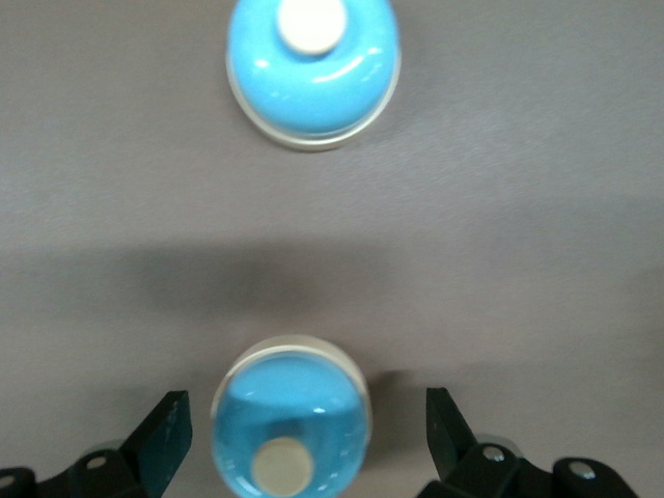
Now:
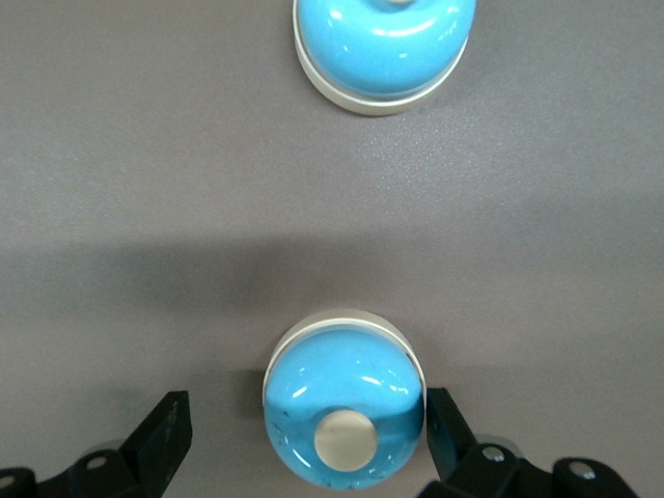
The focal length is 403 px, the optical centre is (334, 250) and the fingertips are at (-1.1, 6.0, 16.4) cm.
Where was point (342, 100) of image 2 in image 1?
[279, 139]
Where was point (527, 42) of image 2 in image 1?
[458, 80]
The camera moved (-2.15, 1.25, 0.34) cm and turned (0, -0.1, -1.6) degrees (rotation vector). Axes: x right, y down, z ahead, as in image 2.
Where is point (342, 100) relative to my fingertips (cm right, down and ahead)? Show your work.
In image 1: (279, 139)
Lens distortion: small
With the camera's turn undone = (279, 139) rotated by (0, 0.1, 1.6) degrees = (283, 138)
Shift in x = 283 − 342 = -59 px
Pixels from centre = 283 − 334 = -51 px
Depth = (focal length × move right − pixels from centre × move ahead) / shift = (403 × (-2.15) − (-51) × 0.34) / (-59) = (-866.45 − (-17.34)) / (-59) = -849.11 / (-59) = 14.4 cm
Right of the camera = (x − centre x) × depth / focal length = (342 − 334) × 14.4 / 403 = 0.3 cm
Down from the camera = (y − centre y) × depth / focal length = (100 − 250) × 14.4 / 403 = -5.4 cm
Offset = (right, down, depth) − fingertips = (0.3, -5.4, 14.4) − (-1.1, 6.0, 16.4) = (1.4, -11.4, -2.0) cm
Between the fingers? no
